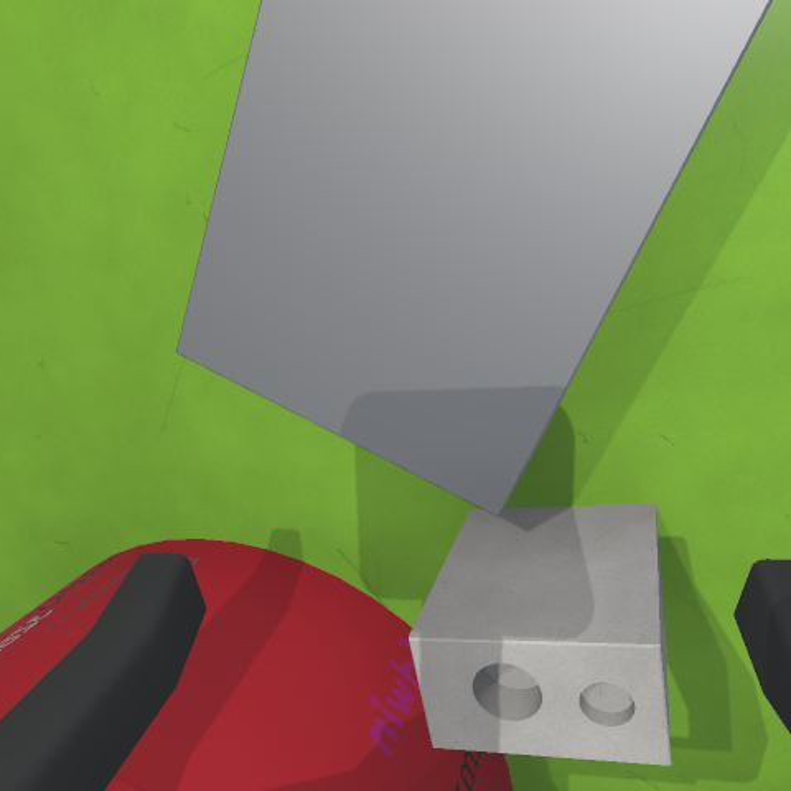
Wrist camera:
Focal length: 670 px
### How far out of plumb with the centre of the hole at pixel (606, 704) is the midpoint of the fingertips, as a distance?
0.054 m.

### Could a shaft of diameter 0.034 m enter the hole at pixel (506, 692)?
No.

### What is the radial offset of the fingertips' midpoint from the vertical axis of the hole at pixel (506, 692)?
0.049 m.

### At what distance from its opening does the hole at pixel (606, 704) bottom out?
0.004 m.

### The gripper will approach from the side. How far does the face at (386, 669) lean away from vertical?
1 deg.

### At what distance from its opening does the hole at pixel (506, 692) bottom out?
0.011 m.

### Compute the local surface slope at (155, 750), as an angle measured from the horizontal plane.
90 deg.

